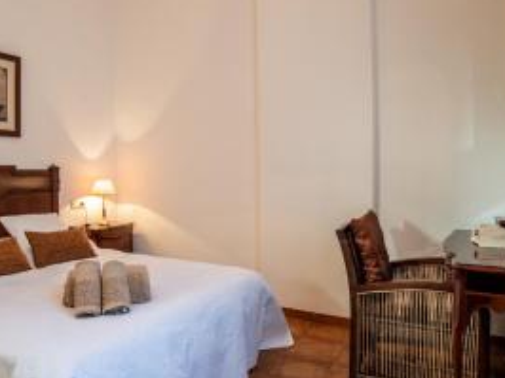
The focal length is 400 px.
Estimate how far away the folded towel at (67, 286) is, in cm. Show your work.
Endpoints: (70, 270), (69, 308)
Actual size: about 18.6 cm
Apparent size = sqrt((70 - 69)^2 + (308 - 270)^2) = 38 px
Depth = focal length * actual size / apparent size = 400 * 18.6 / 38 = 195.8 cm
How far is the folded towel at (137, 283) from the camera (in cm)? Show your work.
Endpoints: (137, 264), (141, 303)
Actual size: about 19.8 cm
Apparent size = sqrt((141 - 137)^2 + (303 - 264)^2) = 39 px
Depth = focal length * actual size / apparent size = 400 * 19.8 / 39 = 203.1 cm
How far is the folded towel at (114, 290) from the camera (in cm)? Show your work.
Endpoints: (115, 260), (116, 314)
Actual size: about 25.3 cm
Apparent size = sqrt((116 - 115)^2 + (314 - 260)^2) = 54 px
Depth = focal length * actual size / apparent size = 400 * 25.3 / 54 = 187.4 cm
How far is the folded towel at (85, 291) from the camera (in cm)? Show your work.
Endpoints: (87, 259), (88, 316)
Actual size: about 26.3 cm
Apparent size = sqrt((88 - 87)^2 + (316 - 259)^2) = 57 px
Depth = focal length * actual size / apparent size = 400 * 26.3 / 57 = 184.6 cm
